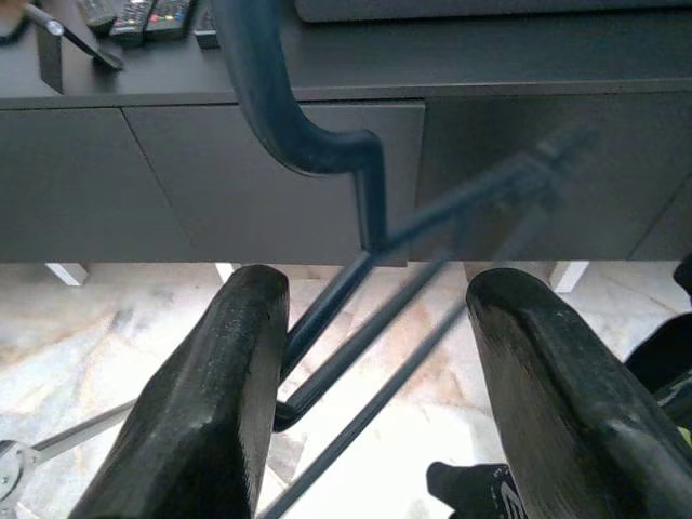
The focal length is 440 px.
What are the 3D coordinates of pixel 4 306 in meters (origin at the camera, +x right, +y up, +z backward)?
(-0.783, -0.111, -0.993)

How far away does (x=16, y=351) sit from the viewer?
923mm

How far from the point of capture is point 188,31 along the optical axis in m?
0.598

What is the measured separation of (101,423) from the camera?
0.677 metres

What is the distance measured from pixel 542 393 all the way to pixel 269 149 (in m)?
0.060

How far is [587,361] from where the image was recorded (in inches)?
2.50

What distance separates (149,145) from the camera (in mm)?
557

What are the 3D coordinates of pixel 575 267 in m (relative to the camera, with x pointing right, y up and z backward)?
(0.443, -0.019, -0.868)

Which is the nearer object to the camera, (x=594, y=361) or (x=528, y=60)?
(x=594, y=361)

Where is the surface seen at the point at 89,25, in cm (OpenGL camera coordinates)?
(-35.5, 31.5, -59.6)

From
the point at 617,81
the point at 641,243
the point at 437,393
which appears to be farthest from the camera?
the point at 437,393

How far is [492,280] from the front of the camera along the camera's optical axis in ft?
0.303

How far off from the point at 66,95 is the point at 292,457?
2.075 ft

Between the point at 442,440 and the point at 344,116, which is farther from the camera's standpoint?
the point at 442,440

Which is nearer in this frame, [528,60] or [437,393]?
[528,60]

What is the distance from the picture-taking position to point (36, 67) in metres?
0.562

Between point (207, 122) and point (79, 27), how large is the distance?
27.1cm

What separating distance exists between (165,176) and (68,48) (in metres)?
0.205

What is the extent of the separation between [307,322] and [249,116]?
0.058 metres

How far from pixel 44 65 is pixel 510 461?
640 mm

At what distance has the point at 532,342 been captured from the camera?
7.0cm

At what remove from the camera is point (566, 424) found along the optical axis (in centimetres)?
6.0

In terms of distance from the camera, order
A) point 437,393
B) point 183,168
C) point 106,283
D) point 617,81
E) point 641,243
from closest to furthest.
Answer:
point 617,81
point 183,168
point 641,243
point 437,393
point 106,283
